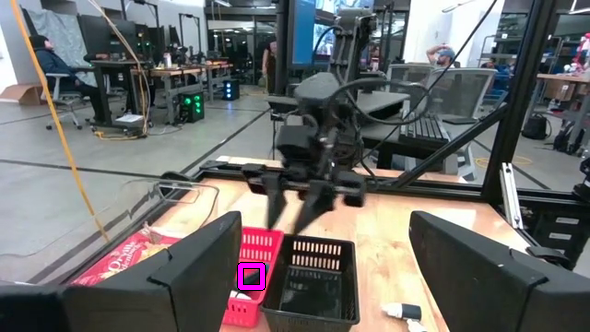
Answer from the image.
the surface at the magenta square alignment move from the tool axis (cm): 8.0 to the left; 24.7 down
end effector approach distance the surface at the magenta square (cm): 26.8
